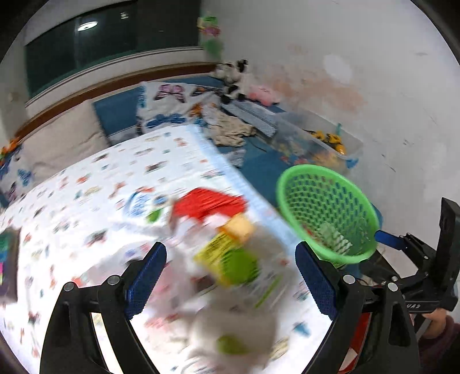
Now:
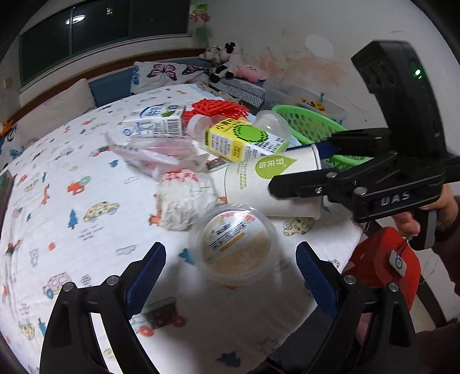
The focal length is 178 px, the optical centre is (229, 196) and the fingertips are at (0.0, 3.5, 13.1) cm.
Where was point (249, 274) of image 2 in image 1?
out of view
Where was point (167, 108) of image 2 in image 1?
[155, 202]
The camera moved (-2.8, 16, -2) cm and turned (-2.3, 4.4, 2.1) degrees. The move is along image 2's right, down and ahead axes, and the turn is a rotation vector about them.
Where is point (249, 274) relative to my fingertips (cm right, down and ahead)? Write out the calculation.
Match in image 1: out of view, so can't triangulate
Depth ≈ 11.9 cm
Right of the camera ≈ 1.4 cm
Down from the camera ≈ 5.7 cm
Offset = (right, down, depth) - fingertips = (1.4, 5.7, 11.9) - (0.0, 3.5, 13.1) = (1.4, 2.2, -1.2) cm
Between the fingers? maybe
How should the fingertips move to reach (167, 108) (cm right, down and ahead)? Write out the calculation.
Match in image 1: (155, 202)
Lens distortion: too large to triangulate
Depth ≈ 27.5 cm
Right of the camera ≈ -11.0 cm
Down from the camera ≈ -15.6 cm
Offset = (right, down, depth) - fingertips = (-11.0, -15.6, 27.5) - (0.0, 3.5, 13.1) = (-11.0, -19.1, 14.4) cm
Between the fingers? no
